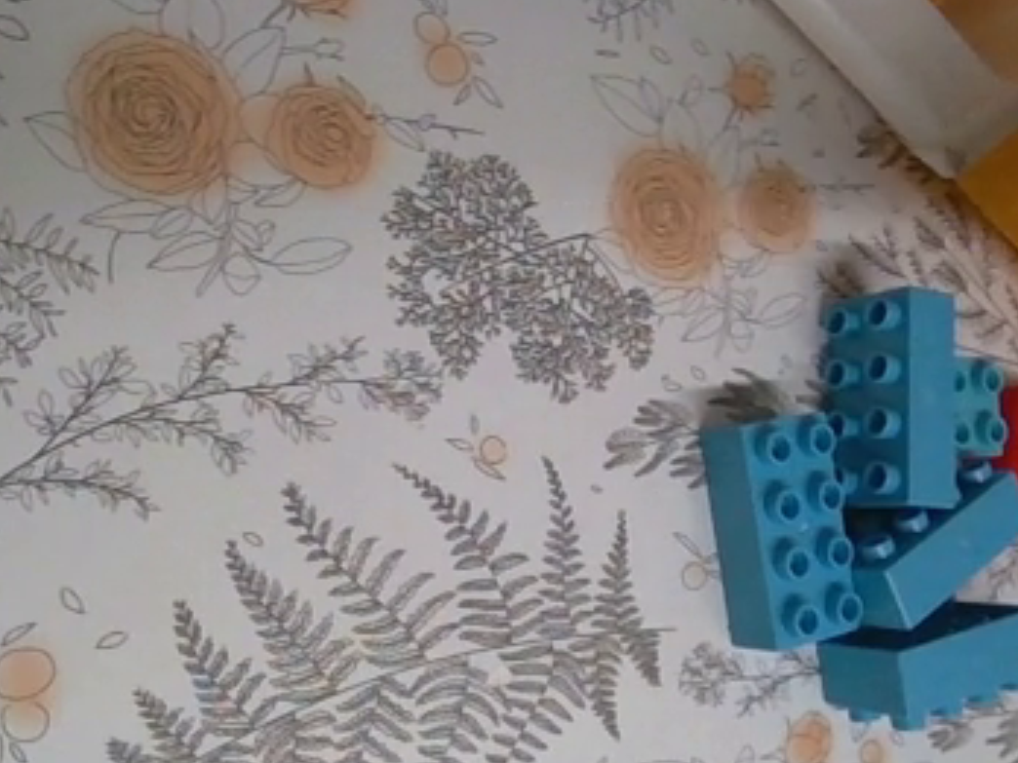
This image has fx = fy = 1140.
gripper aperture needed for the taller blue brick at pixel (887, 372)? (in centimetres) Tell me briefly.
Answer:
My estimate is 3.6 cm.
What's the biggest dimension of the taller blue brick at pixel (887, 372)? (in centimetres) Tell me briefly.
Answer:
I'd put the taller blue brick at pixel (887, 372) at 6.2 cm.
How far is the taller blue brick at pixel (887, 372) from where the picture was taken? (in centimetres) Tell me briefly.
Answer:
Roughly 32.7 cm from the viewpoint.
